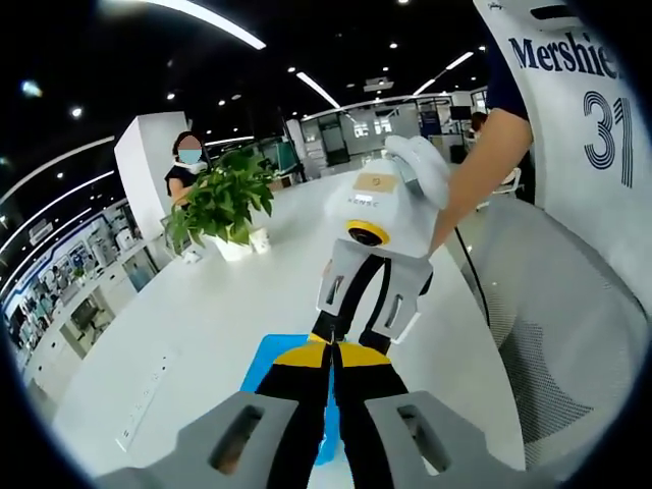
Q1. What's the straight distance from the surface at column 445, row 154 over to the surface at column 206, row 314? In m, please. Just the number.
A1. 5.093

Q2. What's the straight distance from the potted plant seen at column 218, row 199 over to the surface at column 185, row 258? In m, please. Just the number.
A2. 0.470

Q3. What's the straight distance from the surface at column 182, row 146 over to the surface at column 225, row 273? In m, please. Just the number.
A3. 1.234

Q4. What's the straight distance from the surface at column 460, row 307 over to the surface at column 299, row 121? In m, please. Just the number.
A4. 5.633

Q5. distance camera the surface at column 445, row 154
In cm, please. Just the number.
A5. 399.9

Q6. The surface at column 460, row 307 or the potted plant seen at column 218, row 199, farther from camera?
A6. potted plant seen at column 218, row 199

